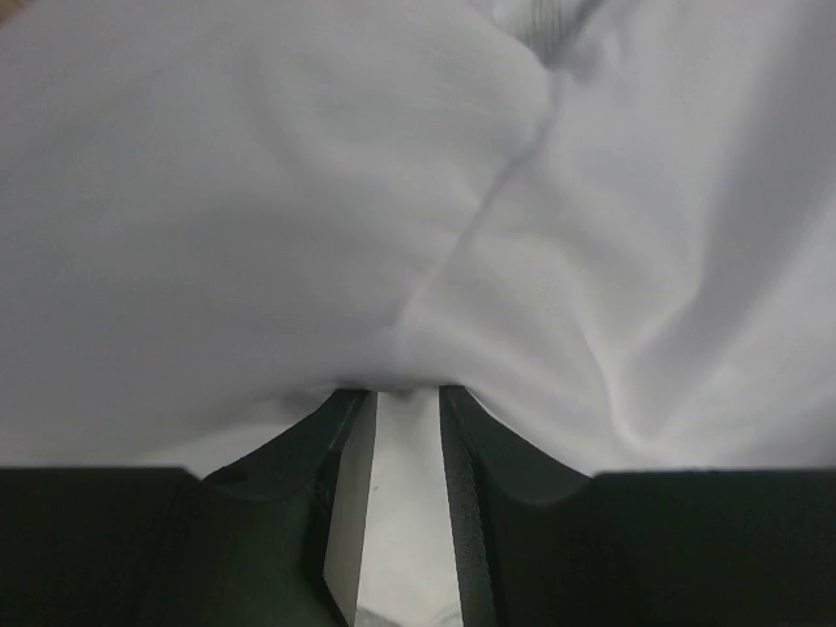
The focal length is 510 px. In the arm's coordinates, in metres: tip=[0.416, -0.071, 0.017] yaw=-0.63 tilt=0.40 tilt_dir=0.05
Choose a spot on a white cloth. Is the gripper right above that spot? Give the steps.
White cloth: pixel (289, 201)
Going straight down, the gripper lands at: (400, 373)
Gap right in the picture ≈ -0.025 m
Gap up in the picture ≈ 0.058 m
Picture right, in the arm's axes = (cos(yaw), sin(yaw)) = (cos(-0.63), sin(-0.63)) = (0.808, -0.589)
Picture up, in the arm's axes = (-sin(yaw), cos(yaw)) = (0.589, 0.808)
Move = gap right × picture right + gap up × picture up = -0.025 × (0.808, -0.589) + 0.058 × (0.589, 0.808) = (0.014, 0.062) m
New position = tip + move = (0.416, -0.071) + (0.014, 0.062) = (0.430, -0.009) m
Distance to move = √(0.014² + 0.062²) = 0.064 m
Lined up (within 0.02 m)? 0.064 ≥ 0.02, so no
